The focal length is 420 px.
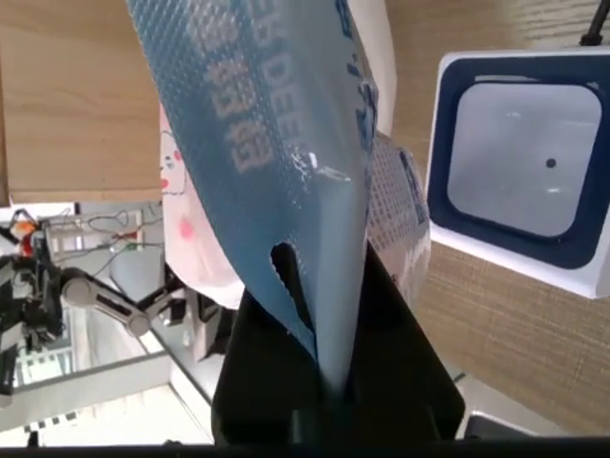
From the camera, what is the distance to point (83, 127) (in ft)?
2.029

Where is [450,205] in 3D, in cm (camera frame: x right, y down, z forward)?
(8.2, -1.3, 24.1)

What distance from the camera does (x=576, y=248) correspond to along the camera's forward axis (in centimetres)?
19.6

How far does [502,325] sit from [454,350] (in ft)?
0.143

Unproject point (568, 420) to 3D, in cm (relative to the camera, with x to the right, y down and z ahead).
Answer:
(15.7, 11.4, 26.0)

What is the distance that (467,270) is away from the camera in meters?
0.297

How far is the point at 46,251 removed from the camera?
182.9 centimetres

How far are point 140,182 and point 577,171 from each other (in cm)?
65.2

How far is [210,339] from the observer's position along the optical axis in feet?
7.521

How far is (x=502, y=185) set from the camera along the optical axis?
0.707 ft

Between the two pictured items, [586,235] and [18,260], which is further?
[18,260]

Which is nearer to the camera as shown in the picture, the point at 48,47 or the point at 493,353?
the point at 493,353

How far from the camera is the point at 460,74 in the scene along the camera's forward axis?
22.7 cm

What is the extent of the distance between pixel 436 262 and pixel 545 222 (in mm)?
114

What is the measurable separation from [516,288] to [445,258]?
5.0 centimetres

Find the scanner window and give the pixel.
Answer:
(538, 141)

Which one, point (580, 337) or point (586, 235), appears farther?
point (580, 337)

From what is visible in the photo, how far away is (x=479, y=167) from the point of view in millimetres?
223
